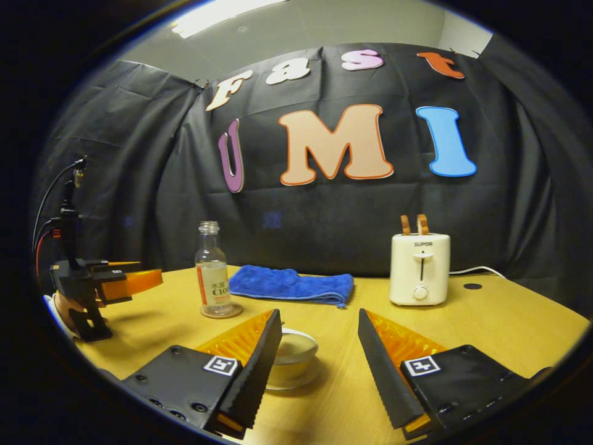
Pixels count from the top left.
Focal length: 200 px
If I'm looking through this camera, how far away is the spot at pixel (408, 303) in millimeters? Leave out the unit.

336

distance camera the bottle at pixel (212, 272)
Give it in millimeters. Leave out the unit.

333

Looking at this photo, is the spot at pixel (319, 80) or the teacup at pixel (295, 358) farther from where the picture was taken?

spot at pixel (319, 80)

Estimate the camera's range to the spot at pixel (322, 360). Give it in millimeters. Leave out the unit.

204

What's the distance to the spot at pixel (266, 350) from the camera position in millimeters? Leave out the unit.

93

I need to know: is the spot at pixel (357, 287) over 400 mm from the camera? Answer yes or no.

Yes

Roughly how far is the spot at pixel (408, 303) from the bottle at pixel (212, 272) in the actual scene in millimeters? Leave out the unit.

398

Between the teacup at pixel (295, 358) and the spot at pixel (266, 350), what's the distance in millimeters? Leave out the unit.

70

